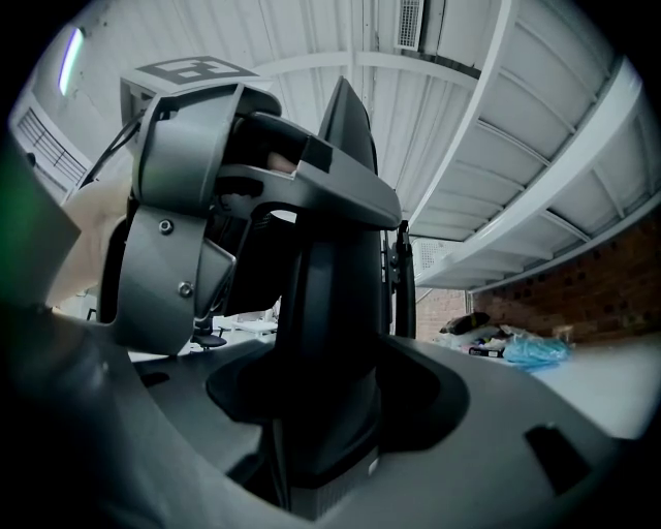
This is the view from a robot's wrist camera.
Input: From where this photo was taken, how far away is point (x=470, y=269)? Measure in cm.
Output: Point (x=470, y=269) sits about 58.4 cm away.
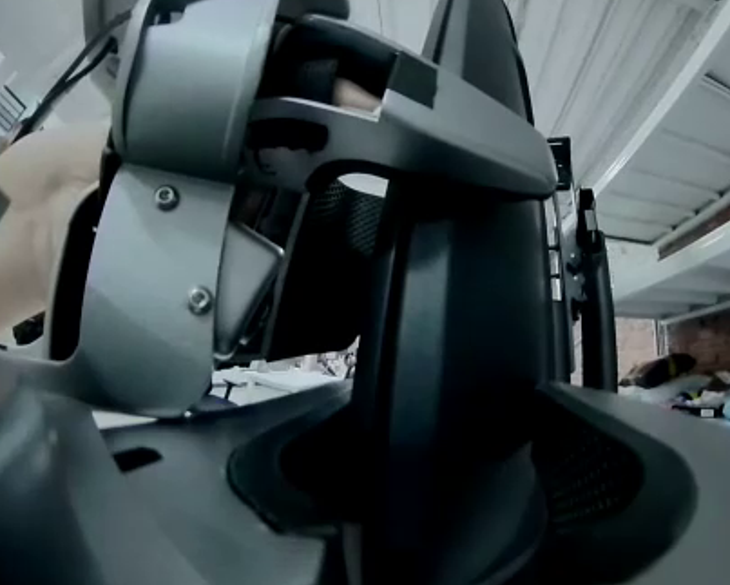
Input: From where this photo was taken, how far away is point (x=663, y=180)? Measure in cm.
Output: Point (x=663, y=180) sits about 52.6 cm away.
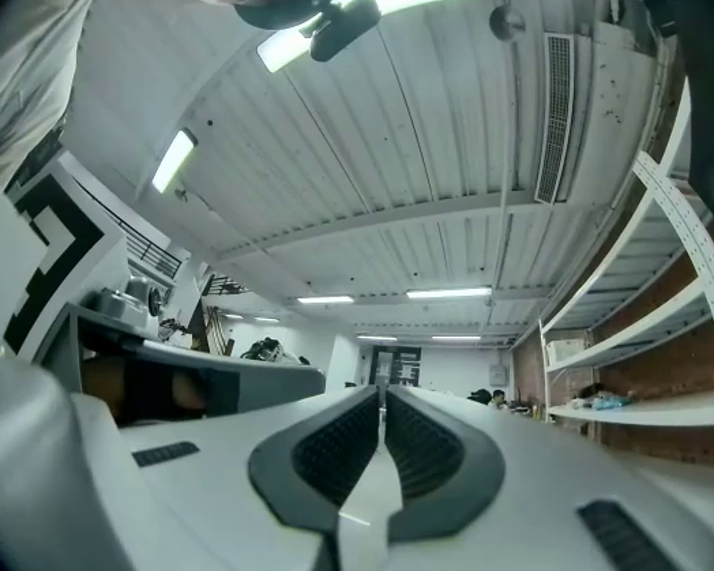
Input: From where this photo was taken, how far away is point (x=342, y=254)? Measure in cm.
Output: Point (x=342, y=254) sits about 299.3 cm away.
